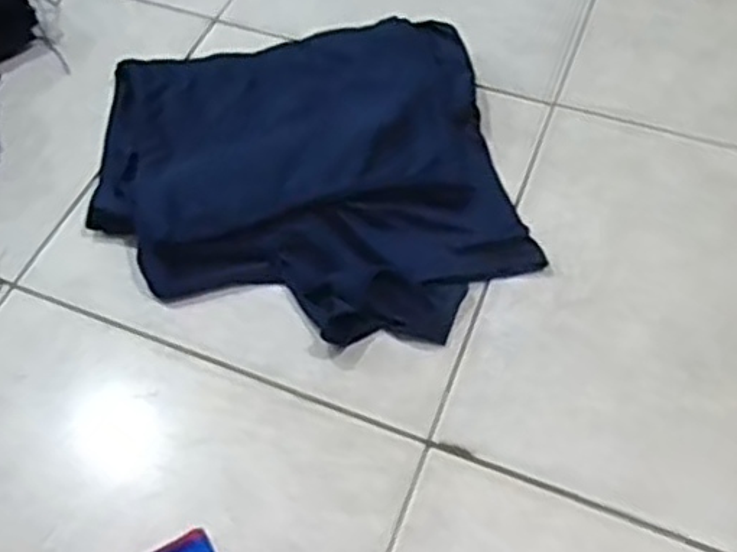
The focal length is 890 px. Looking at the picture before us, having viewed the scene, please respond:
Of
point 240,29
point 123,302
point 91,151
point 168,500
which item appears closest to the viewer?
point 168,500

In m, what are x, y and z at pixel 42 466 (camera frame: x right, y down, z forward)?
(-0.259, 0.150, 0.710)

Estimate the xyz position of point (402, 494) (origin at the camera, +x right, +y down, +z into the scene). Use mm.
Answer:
(24, 164, 697)

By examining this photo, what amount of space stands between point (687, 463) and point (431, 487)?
0.192 metres

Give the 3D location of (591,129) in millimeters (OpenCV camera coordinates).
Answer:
(221, -147, 893)

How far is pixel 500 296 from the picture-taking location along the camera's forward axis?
31.22 inches

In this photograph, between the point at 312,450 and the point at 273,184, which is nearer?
the point at 312,450

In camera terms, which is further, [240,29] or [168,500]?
[240,29]

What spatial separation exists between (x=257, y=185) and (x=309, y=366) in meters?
0.175

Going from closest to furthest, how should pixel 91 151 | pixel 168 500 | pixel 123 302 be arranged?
pixel 168 500
pixel 123 302
pixel 91 151

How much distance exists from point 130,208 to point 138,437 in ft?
0.742

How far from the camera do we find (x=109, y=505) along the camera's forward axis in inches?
27.16

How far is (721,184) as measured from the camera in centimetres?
83.4

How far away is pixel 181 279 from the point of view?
796 millimetres

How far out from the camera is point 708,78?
0.911 m

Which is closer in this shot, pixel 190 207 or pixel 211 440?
pixel 211 440

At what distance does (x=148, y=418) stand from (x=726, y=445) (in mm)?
446

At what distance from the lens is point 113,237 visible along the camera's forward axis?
2.715 ft

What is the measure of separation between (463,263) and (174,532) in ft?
1.075

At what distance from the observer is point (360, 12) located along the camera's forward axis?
102.8cm

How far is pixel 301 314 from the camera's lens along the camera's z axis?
77.6cm

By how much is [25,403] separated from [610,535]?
1.543 ft

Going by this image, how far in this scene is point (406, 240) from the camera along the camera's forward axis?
793mm
